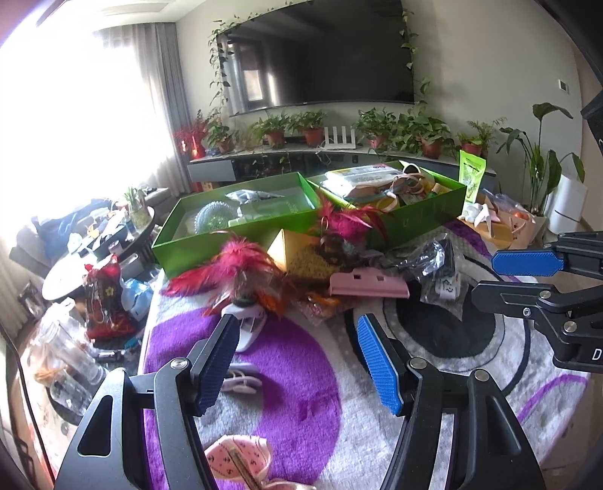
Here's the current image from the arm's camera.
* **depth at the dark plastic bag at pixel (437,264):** 0.229m
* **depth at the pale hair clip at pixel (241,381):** 0.195m
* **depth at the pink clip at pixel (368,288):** 0.262m
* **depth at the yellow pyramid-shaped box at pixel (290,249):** 0.252m
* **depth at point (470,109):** 1.008m
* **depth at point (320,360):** 0.222m
